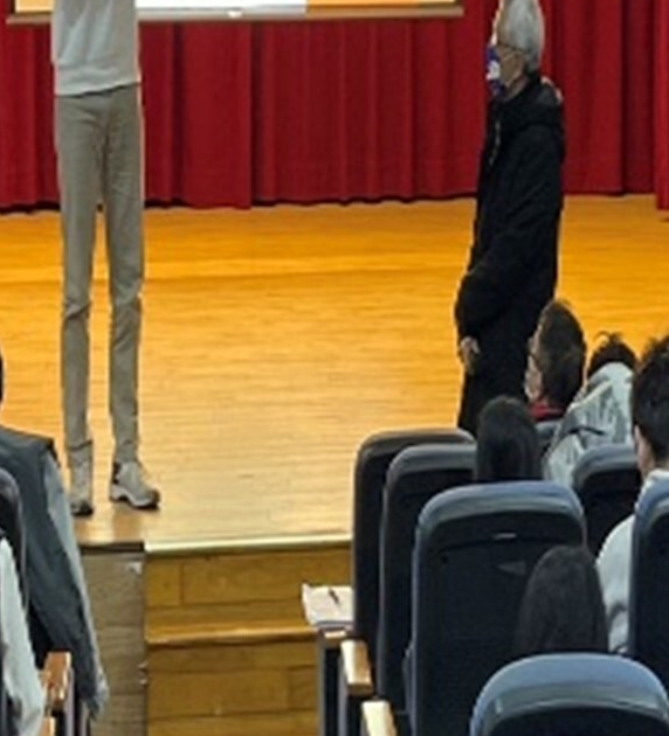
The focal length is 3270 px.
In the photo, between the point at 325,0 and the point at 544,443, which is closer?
the point at 544,443

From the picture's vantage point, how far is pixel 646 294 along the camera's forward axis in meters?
11.3

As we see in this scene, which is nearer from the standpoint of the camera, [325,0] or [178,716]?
[178,716]

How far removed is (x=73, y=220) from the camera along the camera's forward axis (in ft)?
26.0

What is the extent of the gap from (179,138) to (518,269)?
664cm

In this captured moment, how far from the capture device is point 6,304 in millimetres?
11207

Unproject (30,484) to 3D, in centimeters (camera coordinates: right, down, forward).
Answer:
(-58, 22, 622)

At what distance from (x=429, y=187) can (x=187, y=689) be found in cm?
649

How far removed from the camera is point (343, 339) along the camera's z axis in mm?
10517

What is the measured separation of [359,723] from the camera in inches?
220

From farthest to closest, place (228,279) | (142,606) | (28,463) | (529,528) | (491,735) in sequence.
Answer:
(228,279) → (142,606) → (28,463) → (529,528) → (491,735)

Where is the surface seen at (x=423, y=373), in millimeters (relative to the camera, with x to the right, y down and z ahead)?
(272, 16, 9937)

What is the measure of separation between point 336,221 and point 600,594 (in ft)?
31.6

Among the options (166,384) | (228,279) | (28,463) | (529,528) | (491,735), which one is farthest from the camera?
(228,279)

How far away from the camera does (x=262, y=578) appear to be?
7.88 metres

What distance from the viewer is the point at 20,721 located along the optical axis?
5.34 m

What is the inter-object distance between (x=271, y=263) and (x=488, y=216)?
4.77m

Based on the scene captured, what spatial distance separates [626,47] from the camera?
1413 centimetres

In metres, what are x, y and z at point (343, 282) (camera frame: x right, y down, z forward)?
(0.03, -0.31, 11.79)

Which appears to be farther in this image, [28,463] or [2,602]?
[28,463]

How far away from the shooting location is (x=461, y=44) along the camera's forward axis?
14.1 meters

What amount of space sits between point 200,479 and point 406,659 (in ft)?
10.4

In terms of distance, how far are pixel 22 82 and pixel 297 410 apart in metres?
4.72
